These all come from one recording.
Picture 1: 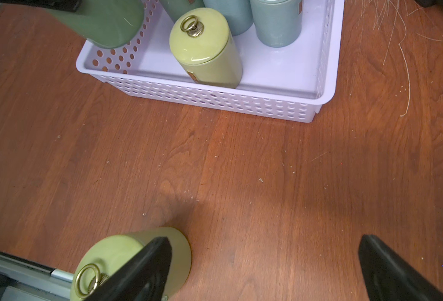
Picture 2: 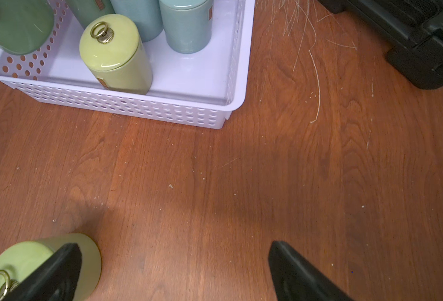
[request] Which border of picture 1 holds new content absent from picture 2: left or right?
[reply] Left.
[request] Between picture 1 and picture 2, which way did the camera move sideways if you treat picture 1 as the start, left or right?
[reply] Right.
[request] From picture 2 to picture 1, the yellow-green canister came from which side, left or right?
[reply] Left.
